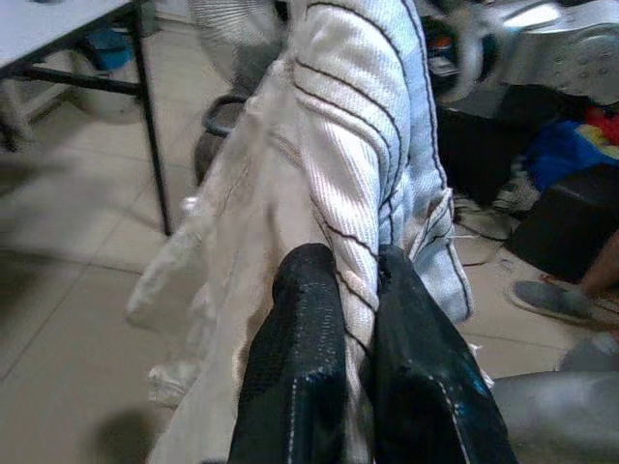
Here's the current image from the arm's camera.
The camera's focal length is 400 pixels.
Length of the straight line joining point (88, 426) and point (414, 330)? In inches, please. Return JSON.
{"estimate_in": 40.4}
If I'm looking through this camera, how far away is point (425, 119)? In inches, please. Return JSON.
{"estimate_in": 4.0}
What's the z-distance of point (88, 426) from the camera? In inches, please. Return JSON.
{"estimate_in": 33.7}
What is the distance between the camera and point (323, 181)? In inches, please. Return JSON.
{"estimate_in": 3.3}
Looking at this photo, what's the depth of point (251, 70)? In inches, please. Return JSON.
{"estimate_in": 39.3}
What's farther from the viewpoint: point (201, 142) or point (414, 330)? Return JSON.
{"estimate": "point (201, 142)"}
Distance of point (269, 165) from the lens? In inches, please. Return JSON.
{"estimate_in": 4.7}
